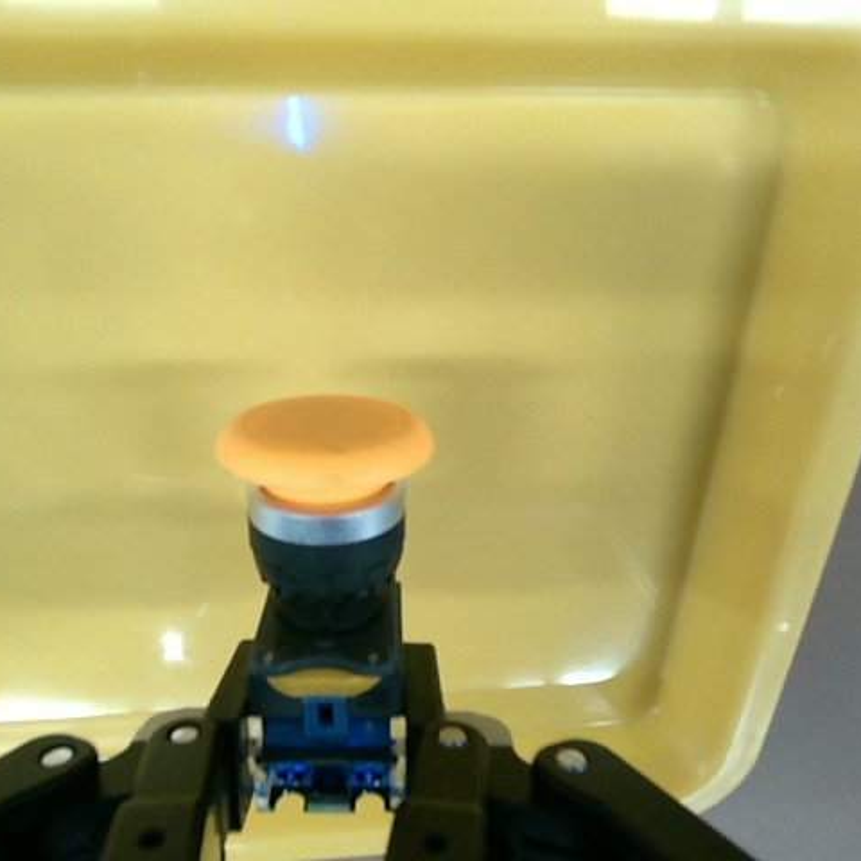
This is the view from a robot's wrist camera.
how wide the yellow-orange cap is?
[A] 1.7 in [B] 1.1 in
A
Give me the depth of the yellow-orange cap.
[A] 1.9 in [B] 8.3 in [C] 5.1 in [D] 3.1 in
C
